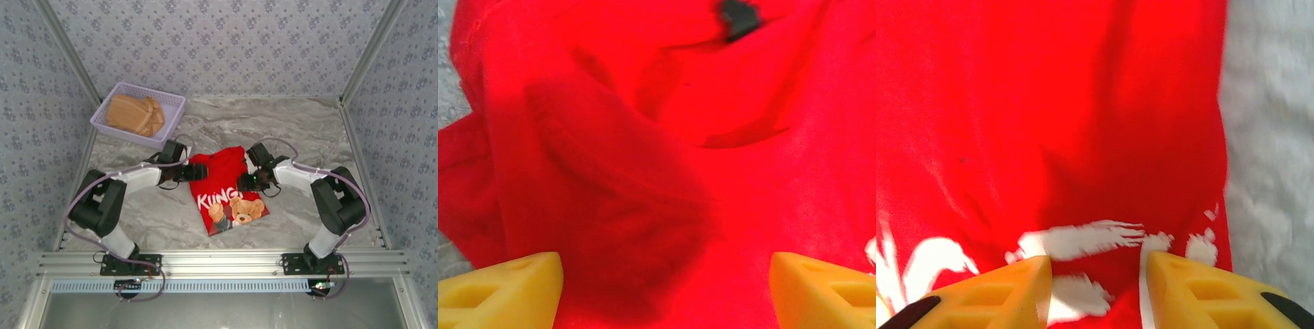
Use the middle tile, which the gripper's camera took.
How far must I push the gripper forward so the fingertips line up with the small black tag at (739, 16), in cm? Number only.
8.3
